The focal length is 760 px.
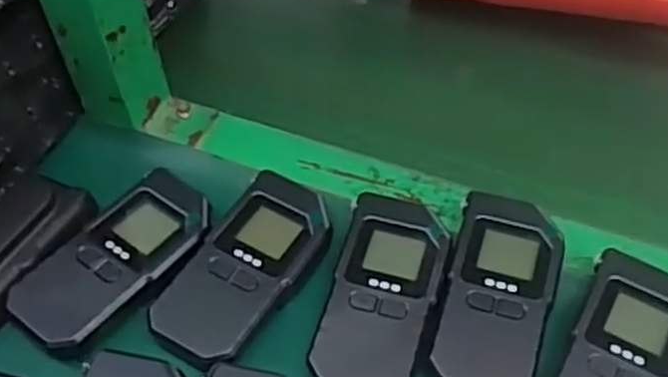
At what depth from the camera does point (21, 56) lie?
17.50 inches

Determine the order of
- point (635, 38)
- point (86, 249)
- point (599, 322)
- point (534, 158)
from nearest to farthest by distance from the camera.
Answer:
point (599, 322)
point (86, 249)
point (534, 158)
point (635, 38)

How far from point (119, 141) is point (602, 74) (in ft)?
1.14

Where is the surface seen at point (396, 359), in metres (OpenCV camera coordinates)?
(0.031, 0.086, 0.377)

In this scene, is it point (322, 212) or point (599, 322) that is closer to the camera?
point (599, 322)

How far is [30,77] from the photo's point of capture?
1.495ft

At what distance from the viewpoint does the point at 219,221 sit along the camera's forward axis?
1.425 ft

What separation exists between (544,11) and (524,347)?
0.31 metres

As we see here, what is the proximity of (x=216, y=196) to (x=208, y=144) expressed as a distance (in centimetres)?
5.1

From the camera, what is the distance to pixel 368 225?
0.42 metres

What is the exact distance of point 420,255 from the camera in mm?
410

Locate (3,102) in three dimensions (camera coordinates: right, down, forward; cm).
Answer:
(-18.6, -4.9, 44.2)

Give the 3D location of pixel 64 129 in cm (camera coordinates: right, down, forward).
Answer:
(-17.2, -3.8, 49.9)

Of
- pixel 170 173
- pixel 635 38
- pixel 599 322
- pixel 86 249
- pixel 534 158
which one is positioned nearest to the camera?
pixel 599 322

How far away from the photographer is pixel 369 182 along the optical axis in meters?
0.47

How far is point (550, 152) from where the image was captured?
1.694ft

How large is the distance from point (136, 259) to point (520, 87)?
0.985ft

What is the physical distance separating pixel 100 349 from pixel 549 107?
34.2 cm

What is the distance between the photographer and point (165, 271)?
0.41 meters

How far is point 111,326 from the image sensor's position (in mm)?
395

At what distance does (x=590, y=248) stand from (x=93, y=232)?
10.93 inches

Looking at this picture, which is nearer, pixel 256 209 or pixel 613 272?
pixel 613 272
